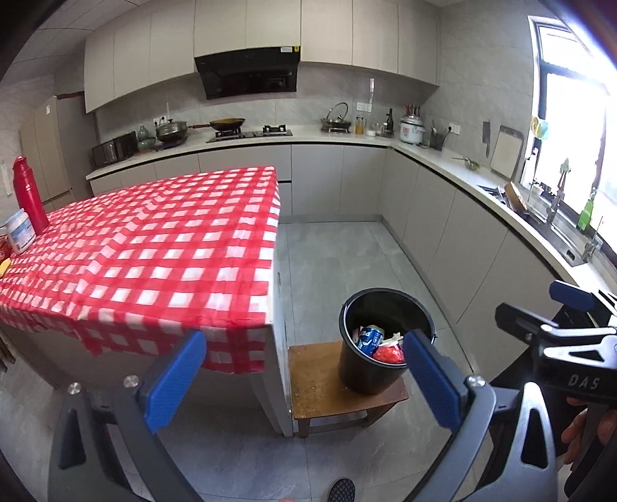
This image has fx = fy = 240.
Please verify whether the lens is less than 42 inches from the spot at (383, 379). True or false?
true
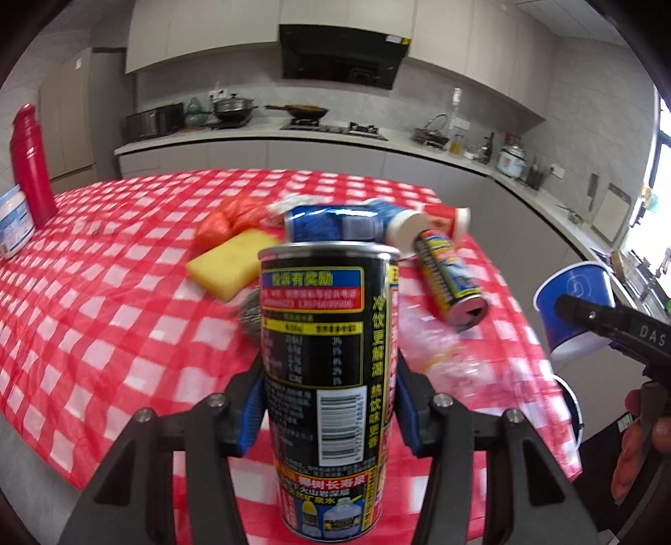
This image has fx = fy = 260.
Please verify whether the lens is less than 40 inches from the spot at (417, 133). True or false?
false
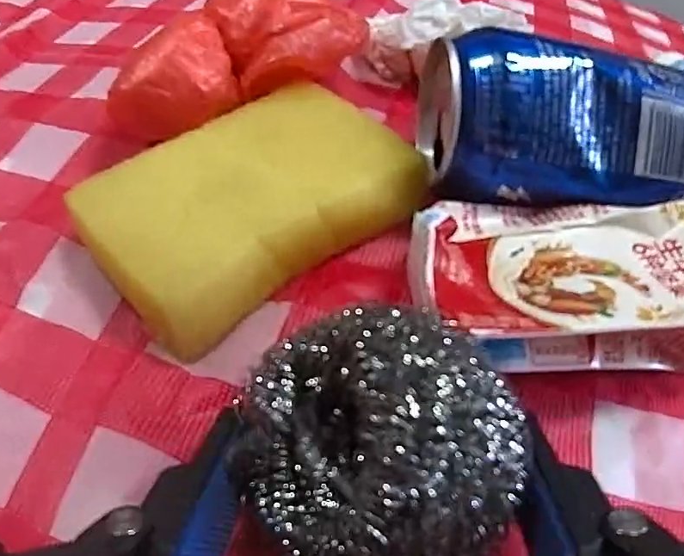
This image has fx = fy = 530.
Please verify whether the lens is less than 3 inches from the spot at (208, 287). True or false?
false
